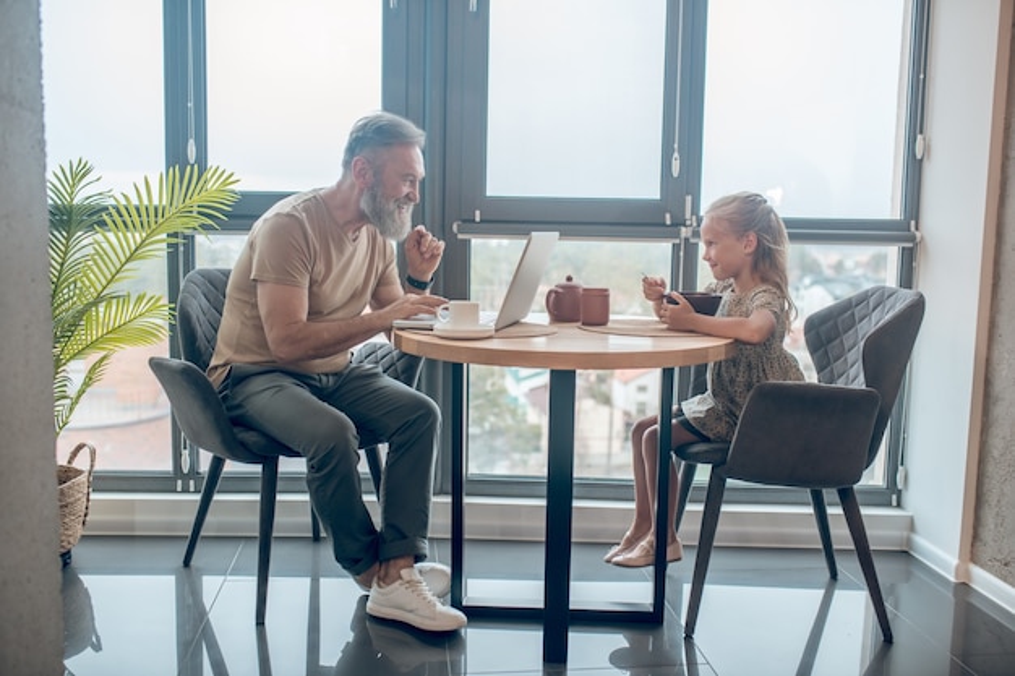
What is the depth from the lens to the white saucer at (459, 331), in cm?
195.2
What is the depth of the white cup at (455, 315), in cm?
202.0
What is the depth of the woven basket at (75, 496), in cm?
257.4
